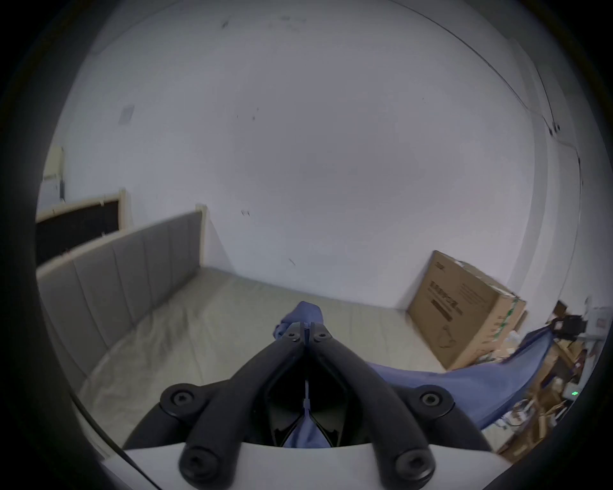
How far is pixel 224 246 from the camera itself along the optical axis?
1.061m

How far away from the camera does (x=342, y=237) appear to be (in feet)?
3.416

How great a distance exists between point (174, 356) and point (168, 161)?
1.135 meters

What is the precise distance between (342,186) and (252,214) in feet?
1.748

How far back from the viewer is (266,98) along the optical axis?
0.788 meters

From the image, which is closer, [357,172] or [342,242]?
[357,172]

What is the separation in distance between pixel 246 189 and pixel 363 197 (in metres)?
0.663

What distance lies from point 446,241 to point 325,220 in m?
0.893

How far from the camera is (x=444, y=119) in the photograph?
0.764 metres

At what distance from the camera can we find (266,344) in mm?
652

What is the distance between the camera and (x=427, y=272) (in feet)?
3.595

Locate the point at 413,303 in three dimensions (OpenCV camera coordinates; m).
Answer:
(0.787, 0.427, 1.149)

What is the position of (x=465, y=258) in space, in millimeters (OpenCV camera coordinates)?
(1261, 100, 1070)

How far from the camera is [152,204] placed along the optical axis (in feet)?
3.135

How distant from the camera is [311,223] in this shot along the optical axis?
1019 mm

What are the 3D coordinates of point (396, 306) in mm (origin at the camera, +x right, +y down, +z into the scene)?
(668, 454, 1194)

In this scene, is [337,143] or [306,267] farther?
[306,267]

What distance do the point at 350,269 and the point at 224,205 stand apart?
85.9 cm

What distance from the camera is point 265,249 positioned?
1068mm

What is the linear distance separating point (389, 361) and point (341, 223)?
0.775 meters

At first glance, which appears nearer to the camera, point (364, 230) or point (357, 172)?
point (357, 172)
